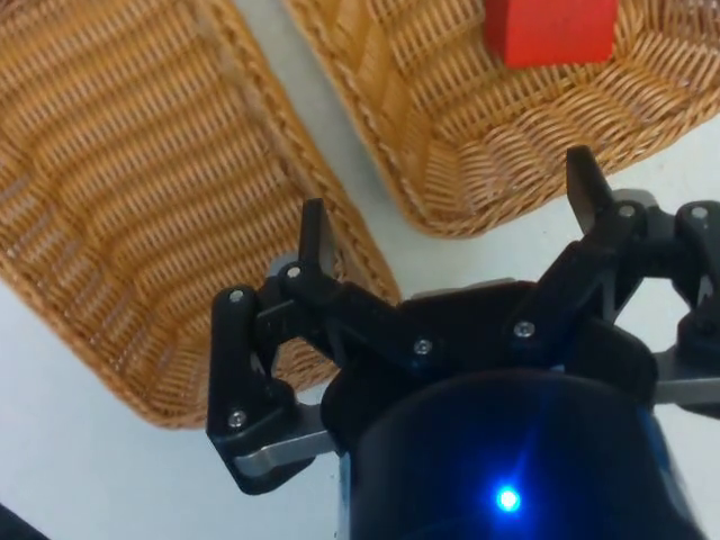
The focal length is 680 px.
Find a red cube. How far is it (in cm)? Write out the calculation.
Position in the image: (551, 29)
Edge pixels: (484, 34), (613, 34)
Span in pixels = 613 - 484 = 129 px
True span ≈ 6.6 cm
Depth = focal length × true span / span in pixels = 680 × 6.6 / 129 = 34.8 cm
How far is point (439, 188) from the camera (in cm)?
38.7
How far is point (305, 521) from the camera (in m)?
0.625
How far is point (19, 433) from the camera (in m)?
0.549
